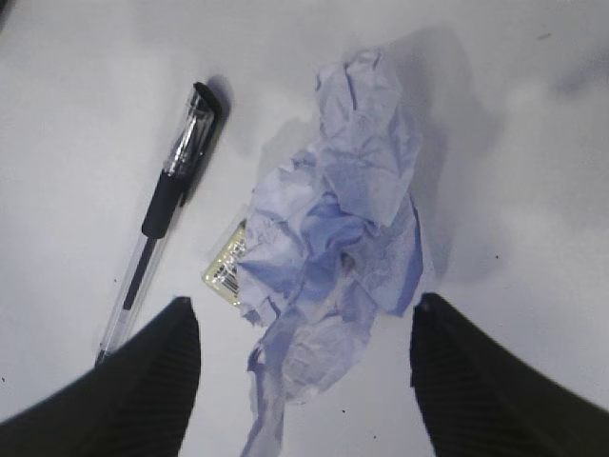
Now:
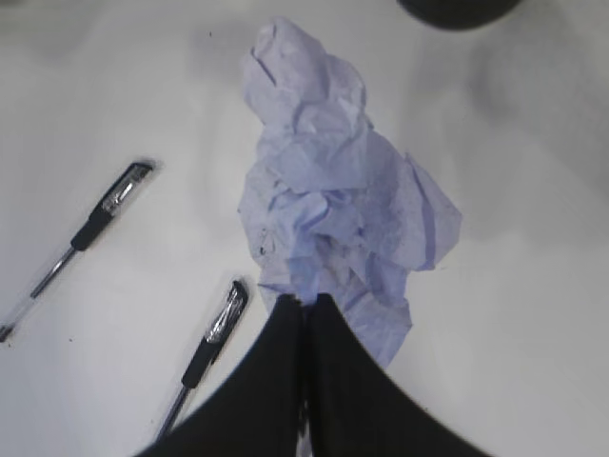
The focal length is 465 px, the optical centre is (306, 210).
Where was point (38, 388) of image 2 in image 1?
out of view
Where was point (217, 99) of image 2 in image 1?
out of view
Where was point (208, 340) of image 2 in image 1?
[169, 174]
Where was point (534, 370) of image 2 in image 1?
out of view
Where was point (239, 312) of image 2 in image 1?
[210, 133]
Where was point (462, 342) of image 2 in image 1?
[562, 160]
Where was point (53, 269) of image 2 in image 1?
out of view
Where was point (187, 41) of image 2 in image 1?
out of view
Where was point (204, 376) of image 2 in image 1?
[175, 226]
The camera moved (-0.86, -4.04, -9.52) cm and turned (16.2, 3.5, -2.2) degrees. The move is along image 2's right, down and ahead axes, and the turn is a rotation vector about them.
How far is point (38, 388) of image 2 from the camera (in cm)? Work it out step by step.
Same point in image 1: out of view, so can't triangulate
Depth ~ 31.0 cm
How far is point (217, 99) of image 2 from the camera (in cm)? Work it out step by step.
Same point in image 1: out of view, so can't triangulate
Depth ~ 27.8 cm
